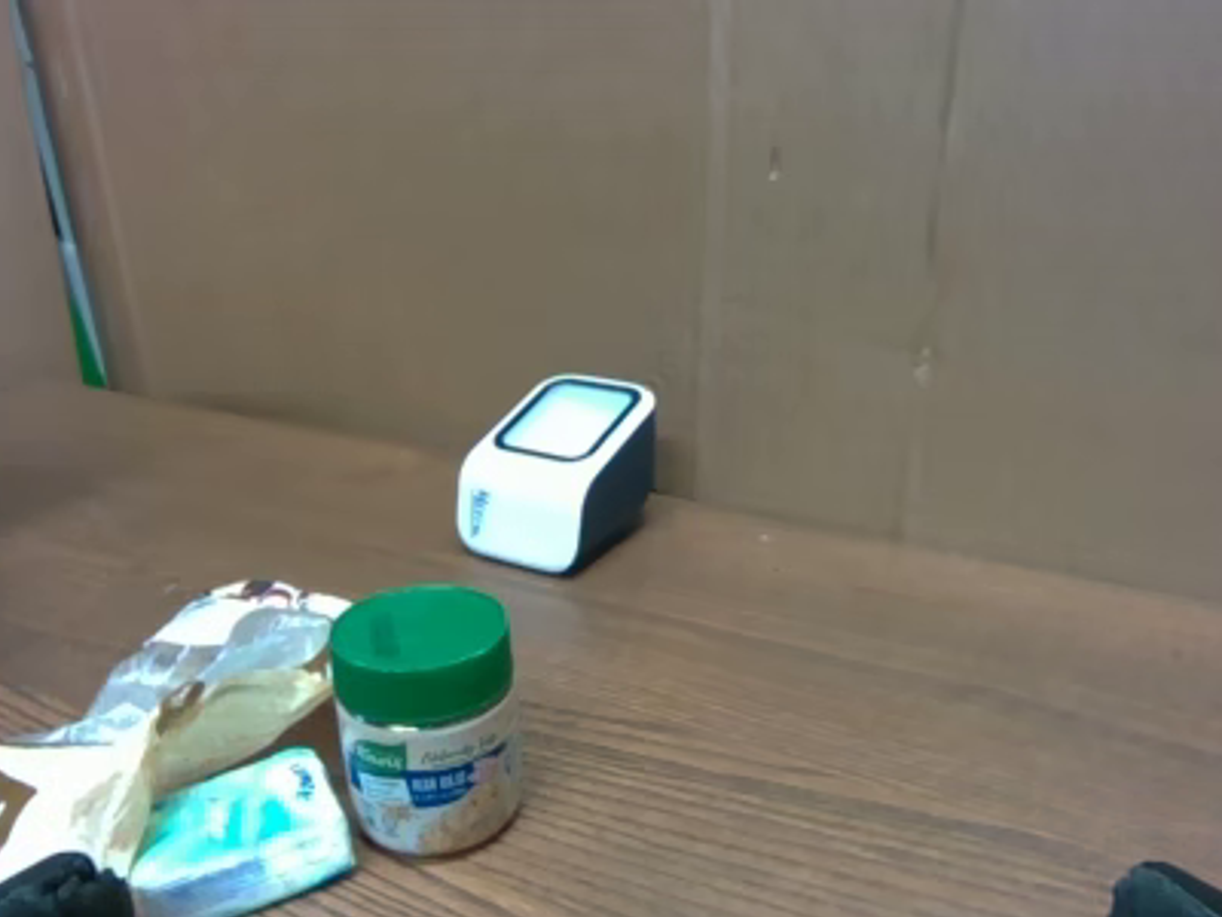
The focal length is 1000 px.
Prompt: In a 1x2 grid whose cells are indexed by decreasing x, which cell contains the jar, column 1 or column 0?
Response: column 1

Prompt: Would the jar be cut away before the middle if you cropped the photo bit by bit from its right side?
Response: no

